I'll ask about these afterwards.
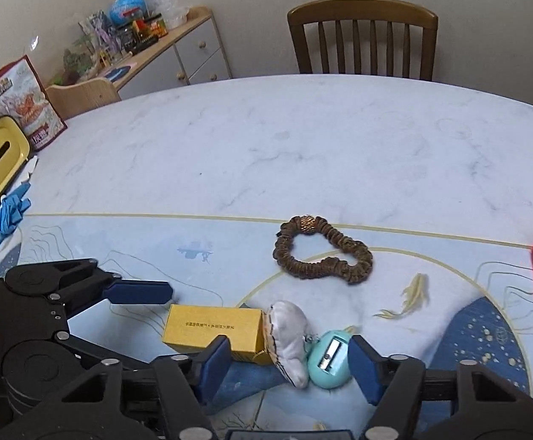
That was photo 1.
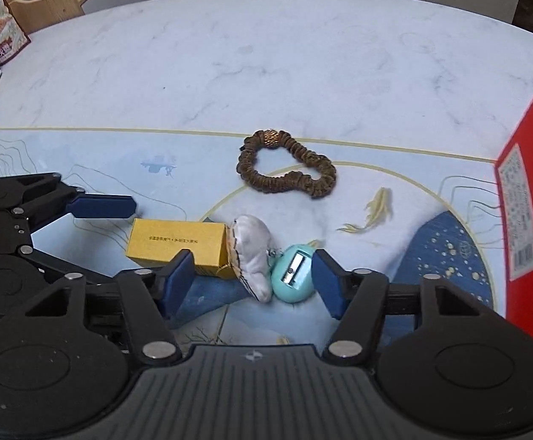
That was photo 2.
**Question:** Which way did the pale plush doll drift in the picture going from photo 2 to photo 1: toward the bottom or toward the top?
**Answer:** Toward the bottom

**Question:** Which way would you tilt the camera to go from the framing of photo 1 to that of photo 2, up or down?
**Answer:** Down

